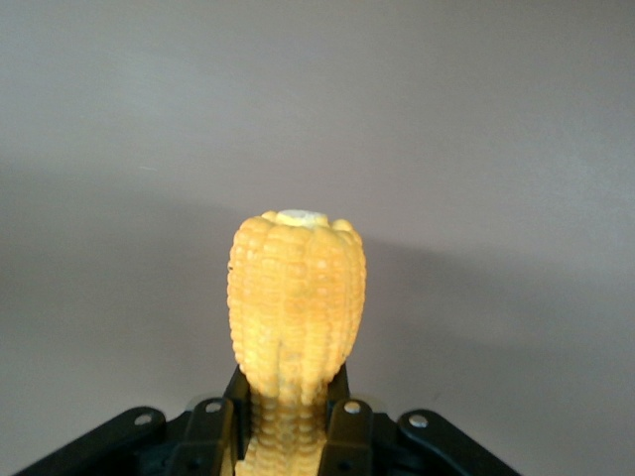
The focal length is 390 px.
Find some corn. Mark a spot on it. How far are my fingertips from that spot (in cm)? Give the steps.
Where the fingertips would meet: pixel (294, 379), depth ≈ 16.4 cm
Corn: pixel (296, 280), depth ≈ 12.6 cm
Forward = object depth − fingertip depth = 12.6 − 16.4 = -3.8 cm
Right of the fingertips ≈ 0.3 cm
Down from the fingertips ≈ -4.6 cm
Total distance = √(forward² + right² + down²) = √((-3.8)² + 0.3² + (-4.6)²) = 6.0 cm
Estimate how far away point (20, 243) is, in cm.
29.8
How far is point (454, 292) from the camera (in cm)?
28.2
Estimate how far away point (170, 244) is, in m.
0.290
